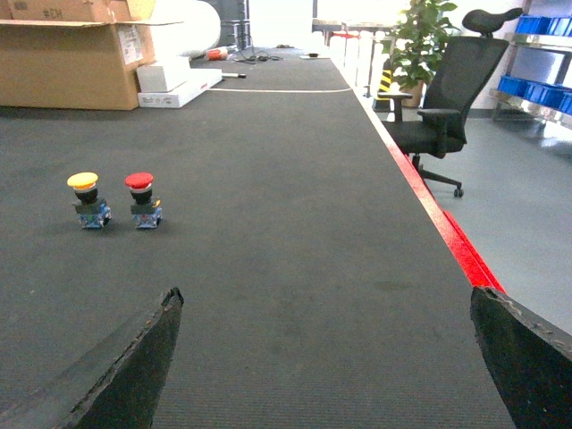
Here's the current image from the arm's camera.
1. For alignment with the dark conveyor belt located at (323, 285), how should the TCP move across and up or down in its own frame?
right by 2.4 cm, then down by 21.4 cm
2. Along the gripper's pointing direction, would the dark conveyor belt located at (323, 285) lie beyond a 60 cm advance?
no
